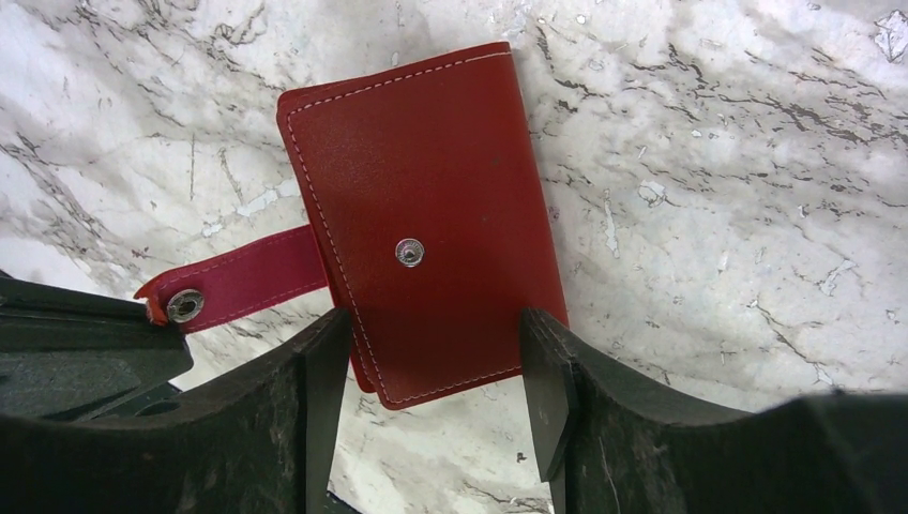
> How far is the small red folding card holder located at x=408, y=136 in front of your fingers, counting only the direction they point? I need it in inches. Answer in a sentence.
The approach depth from the fingertips to the small red folding card holder is about 1.2 inches.
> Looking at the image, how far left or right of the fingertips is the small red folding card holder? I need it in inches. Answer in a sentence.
The off-center distance of the small red folding card holder from the gripper centerline is 0.3 inches left.
